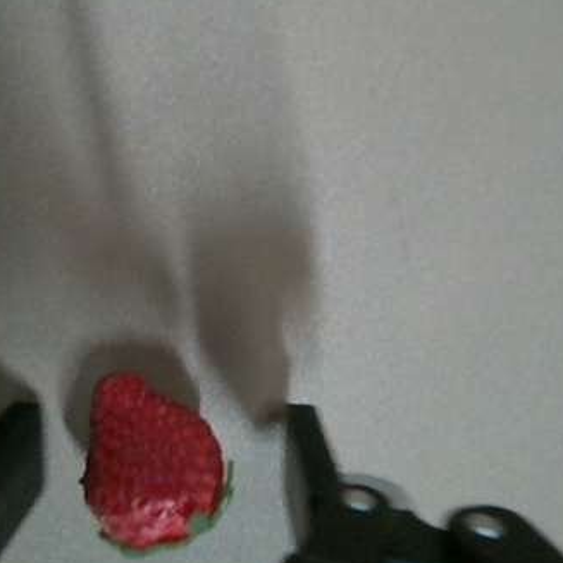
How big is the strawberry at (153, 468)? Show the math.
Actual size: about 2.9 cm
Opposite edges: (143, 547), (164, 397)
Size in pixels = sqrt((164 - 143)^2 + (547 - 397)^2) = 151 px
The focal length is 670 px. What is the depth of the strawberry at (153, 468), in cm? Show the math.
Distance from the camera = focal length * actual size / size in pixels = 670 * 2.9 / 151 = 12.9 cm
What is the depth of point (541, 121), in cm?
15.1
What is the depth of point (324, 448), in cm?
13.6
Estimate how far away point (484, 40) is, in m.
0.143
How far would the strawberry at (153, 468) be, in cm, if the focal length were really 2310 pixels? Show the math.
Distance from the camera = focal length * actual size / size in pixels = 2310 * 2.9 / 151 = 44.4 cm
